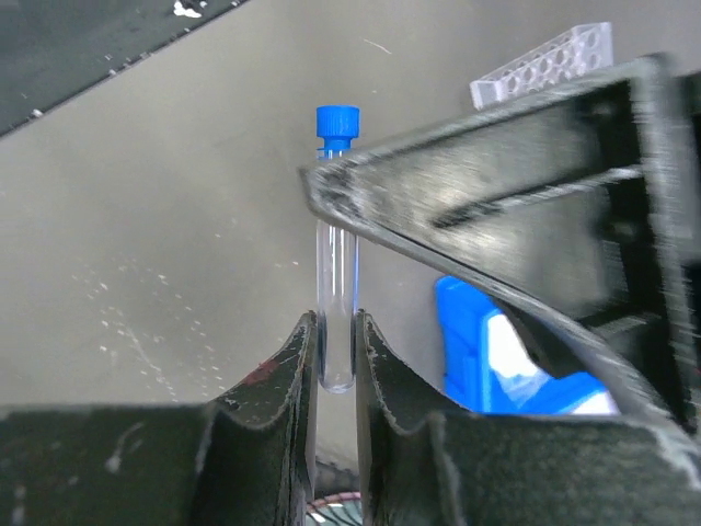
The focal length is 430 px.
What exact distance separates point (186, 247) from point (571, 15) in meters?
0.414

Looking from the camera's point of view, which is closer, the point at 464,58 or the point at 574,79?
the point at 574,79

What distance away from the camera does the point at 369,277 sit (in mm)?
425

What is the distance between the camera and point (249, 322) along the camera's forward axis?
0.389 metres

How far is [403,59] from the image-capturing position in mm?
356

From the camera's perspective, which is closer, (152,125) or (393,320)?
(152,125)

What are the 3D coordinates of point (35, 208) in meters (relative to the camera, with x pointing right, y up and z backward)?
(-0.214, 0.039, -0.289)

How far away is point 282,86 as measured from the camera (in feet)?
1.064

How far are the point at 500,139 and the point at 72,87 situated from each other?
0.930 feet

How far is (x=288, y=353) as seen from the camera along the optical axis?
0.105m

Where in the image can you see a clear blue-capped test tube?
(336, 258)

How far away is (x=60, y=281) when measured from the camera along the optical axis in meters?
0.312

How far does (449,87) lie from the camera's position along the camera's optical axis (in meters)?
0.382

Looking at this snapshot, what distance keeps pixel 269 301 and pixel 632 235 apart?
0.320m

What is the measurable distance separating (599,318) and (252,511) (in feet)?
0.331

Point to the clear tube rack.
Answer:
(544, 64)

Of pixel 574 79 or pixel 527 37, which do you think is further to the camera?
pixel 527 37

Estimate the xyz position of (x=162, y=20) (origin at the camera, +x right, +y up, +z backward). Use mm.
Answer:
(-122, 161, -277)

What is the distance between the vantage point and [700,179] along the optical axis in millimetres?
99
